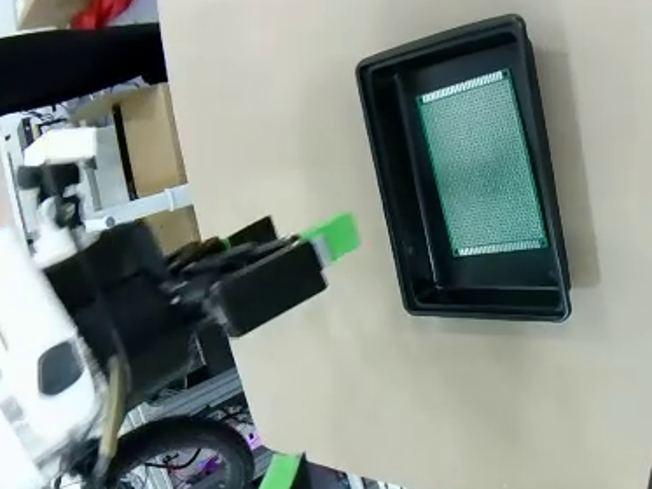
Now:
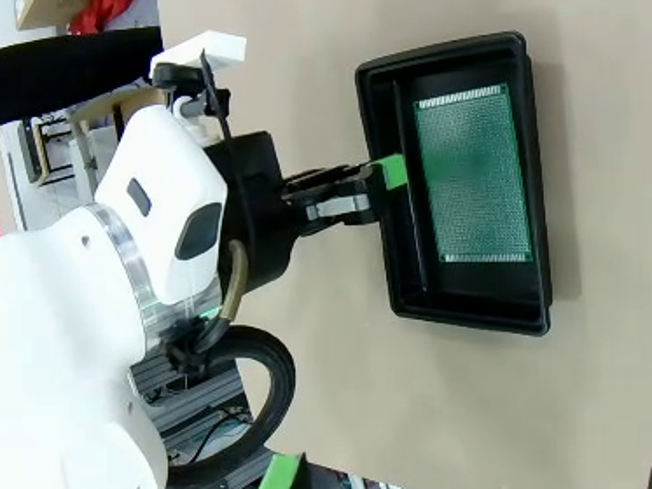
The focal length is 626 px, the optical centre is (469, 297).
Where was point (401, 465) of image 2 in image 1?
[404, 465]
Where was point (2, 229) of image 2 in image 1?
[2, 228]
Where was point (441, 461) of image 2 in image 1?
[440, 460]
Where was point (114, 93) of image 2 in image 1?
[113, 91]
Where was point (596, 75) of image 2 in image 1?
[596, 74]
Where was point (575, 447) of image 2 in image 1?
[575, 446]
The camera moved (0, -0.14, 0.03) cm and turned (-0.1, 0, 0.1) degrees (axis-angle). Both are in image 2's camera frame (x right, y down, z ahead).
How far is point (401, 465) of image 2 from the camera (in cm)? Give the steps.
Match in image 1: (404, 465)
Lens distortion: small
Without the rotation = (404, 465) rotated by (0.1, 0, -0.1) degrees = (404, 464)
Shift in x = 404 - 401 = 3 px, too small to triangulate
Depth by eye ≈ 57.5 cm
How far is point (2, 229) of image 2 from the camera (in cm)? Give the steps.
Match in image 1: (2, 228)
Lens distortion: too large to triangulate
Depth by eye ≈ 125.6 cm
